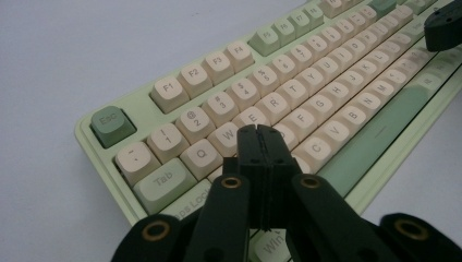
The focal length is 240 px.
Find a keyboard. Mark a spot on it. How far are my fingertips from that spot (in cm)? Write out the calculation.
Where the fingertips would meet: at (252, 144), depth ~ 11.2 cm
Keyboard: at (332, 75), depth ~ 16.9 cm
Forward = object depth - fingertip depth = 16.9 - 11.2 = 5.7 cm
Right of the fingertips ~ 6.3 cm
Down from the fingertips ~ -4.6 cm
Straight-line distance = sqrt(forward**2 + right**2 + down**2) = sqrt(5.7**2 + 6.3**2 + (-4.6)**2) = 9.7 cm
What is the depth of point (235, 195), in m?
0.064
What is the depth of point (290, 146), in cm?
13.4
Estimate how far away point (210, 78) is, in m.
0.155
